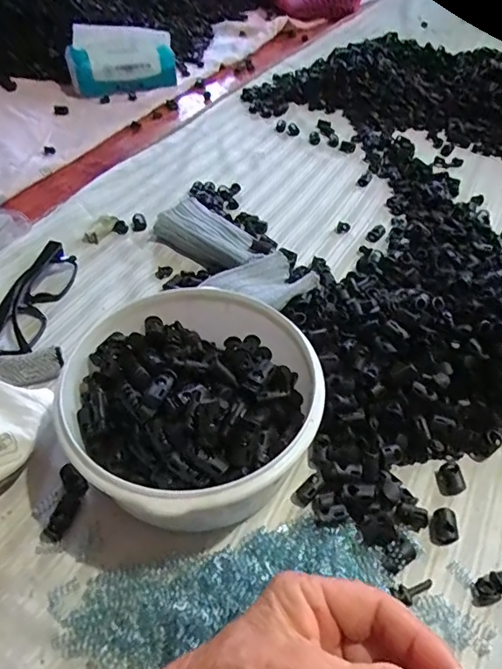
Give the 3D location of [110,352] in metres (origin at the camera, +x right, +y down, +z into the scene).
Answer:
(-0.094, 0.012, 0.328)

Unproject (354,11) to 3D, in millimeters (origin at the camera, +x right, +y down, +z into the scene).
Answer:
(245, -766, 1164)

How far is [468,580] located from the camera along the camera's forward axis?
0.971 ft

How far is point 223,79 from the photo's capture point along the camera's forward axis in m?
0.874

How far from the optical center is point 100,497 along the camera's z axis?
32.0 cm

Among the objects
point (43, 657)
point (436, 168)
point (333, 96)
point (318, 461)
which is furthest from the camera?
point (333, 96)

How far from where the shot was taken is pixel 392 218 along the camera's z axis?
1.831 feet

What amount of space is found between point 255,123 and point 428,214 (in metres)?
0.338

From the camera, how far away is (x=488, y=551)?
1.010 ft

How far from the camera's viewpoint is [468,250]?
0.457 m

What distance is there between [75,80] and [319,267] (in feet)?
1.846

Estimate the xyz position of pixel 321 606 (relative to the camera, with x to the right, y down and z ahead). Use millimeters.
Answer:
(30, 118, 211)

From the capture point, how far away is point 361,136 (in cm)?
69.6

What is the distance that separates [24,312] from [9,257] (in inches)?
3.48

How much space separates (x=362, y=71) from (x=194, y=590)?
2.549 feet

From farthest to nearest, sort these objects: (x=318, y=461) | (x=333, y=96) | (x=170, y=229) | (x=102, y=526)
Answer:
(x=333, y=96) > (x=170, y=229) > (x=318, y=461) > (x=102, y=526)

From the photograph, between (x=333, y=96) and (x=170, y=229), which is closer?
(x=170, y=229)

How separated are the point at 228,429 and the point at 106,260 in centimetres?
28.8

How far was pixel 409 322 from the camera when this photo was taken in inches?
14.86

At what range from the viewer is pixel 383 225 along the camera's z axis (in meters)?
0.541

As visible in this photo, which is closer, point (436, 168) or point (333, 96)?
point (436, 168)

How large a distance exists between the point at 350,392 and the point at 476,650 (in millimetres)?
166
